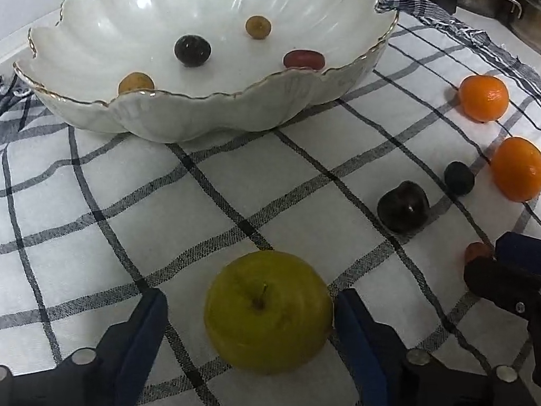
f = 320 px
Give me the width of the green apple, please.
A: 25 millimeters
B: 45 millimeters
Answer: B
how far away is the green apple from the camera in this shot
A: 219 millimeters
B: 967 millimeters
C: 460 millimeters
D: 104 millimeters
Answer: D
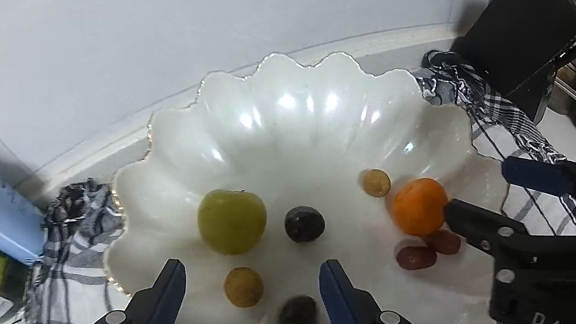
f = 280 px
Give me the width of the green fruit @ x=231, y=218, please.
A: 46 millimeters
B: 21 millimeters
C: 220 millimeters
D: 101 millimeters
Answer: A
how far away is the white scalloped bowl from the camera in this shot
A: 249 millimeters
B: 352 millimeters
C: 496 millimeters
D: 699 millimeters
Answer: A
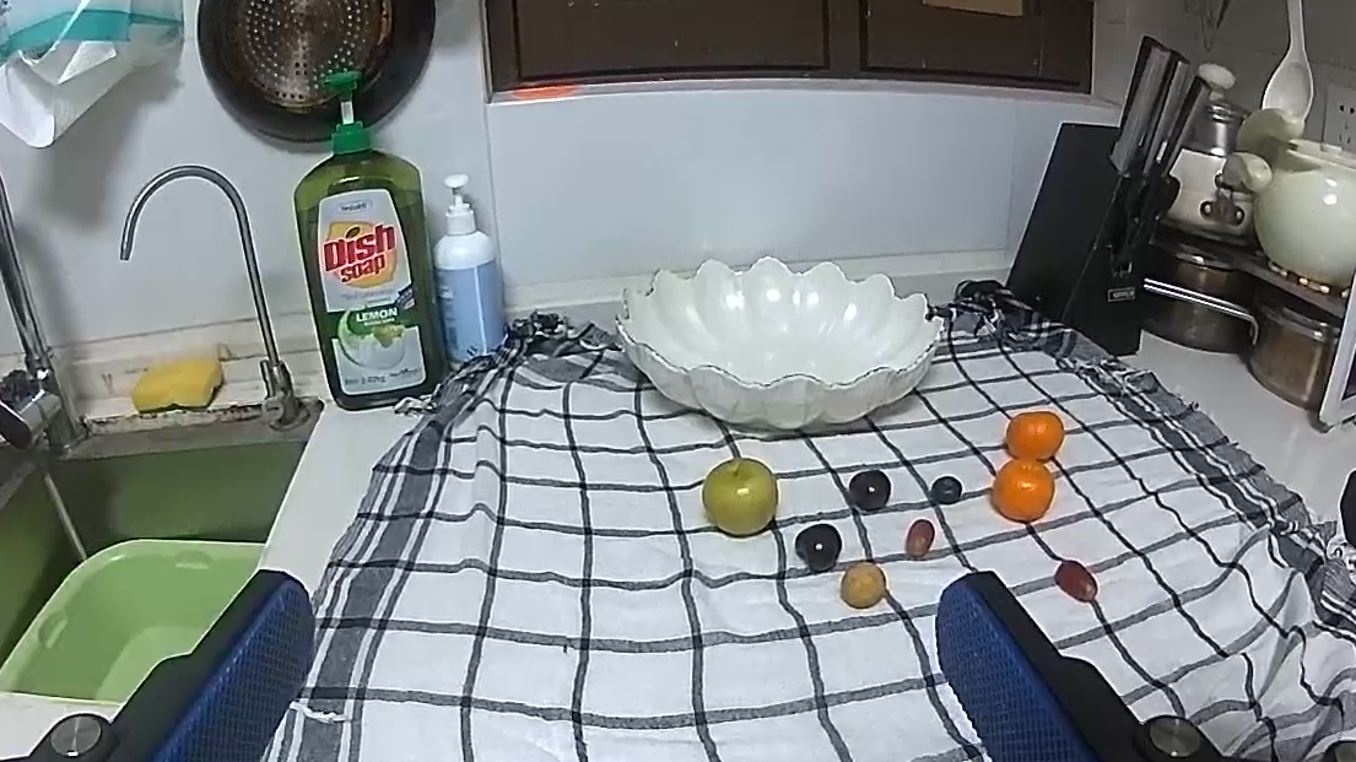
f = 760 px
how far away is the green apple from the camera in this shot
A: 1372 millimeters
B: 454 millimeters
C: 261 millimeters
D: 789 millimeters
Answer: B
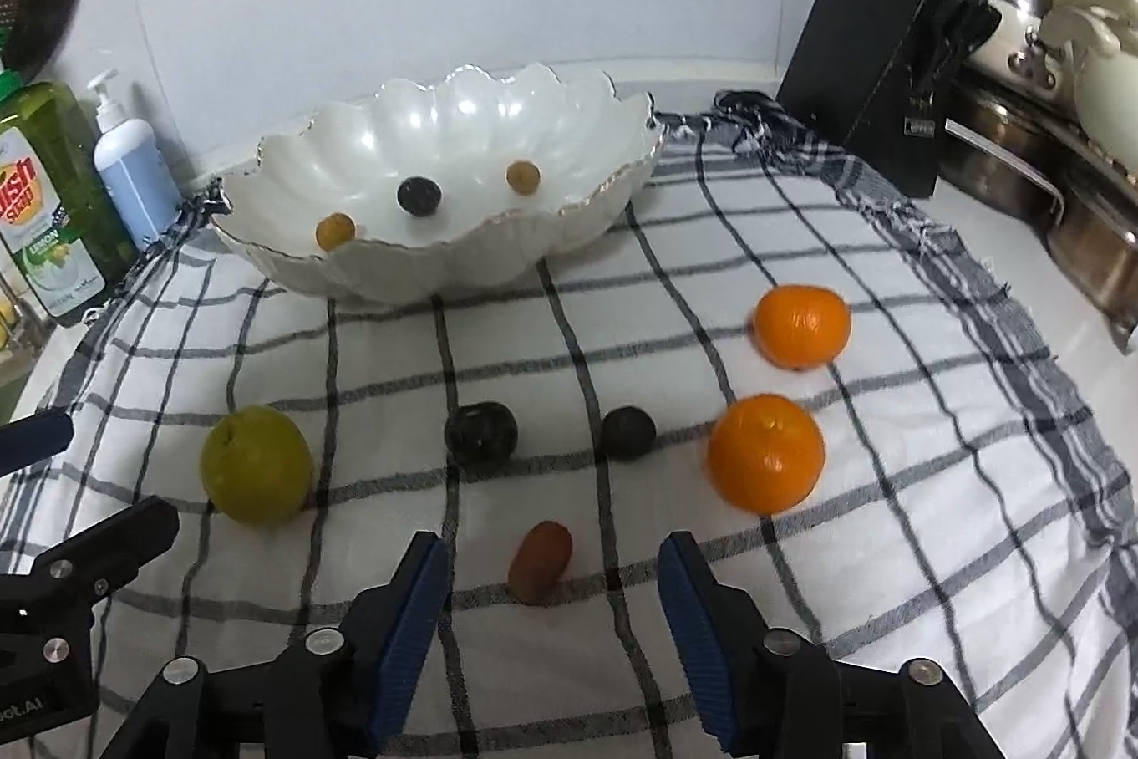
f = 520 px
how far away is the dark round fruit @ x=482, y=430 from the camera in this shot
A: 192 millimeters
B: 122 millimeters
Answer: A
